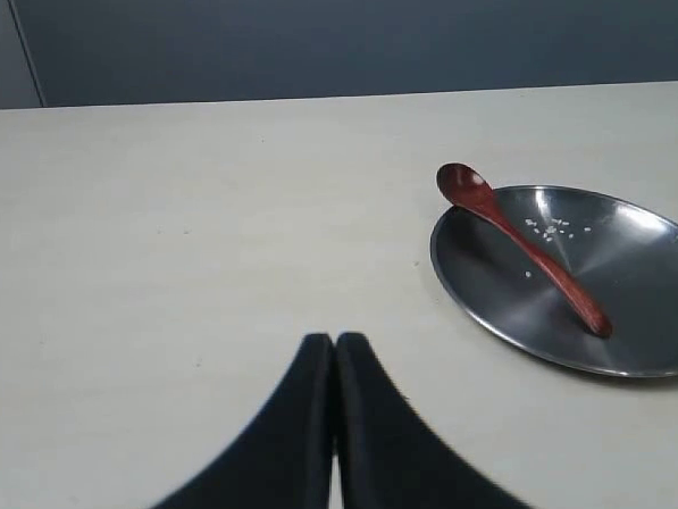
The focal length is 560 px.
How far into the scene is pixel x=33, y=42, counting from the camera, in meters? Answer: About 0.784 meters from the camera.
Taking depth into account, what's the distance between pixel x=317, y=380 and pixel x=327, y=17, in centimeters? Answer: About 79.4 centimeters, straight-line.
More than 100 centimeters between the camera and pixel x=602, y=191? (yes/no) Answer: No
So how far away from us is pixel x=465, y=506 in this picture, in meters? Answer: That's 0.062 meters.
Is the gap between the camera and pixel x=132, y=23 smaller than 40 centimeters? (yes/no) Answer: No
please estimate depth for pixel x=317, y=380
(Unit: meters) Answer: Depth: 0.095 meters.
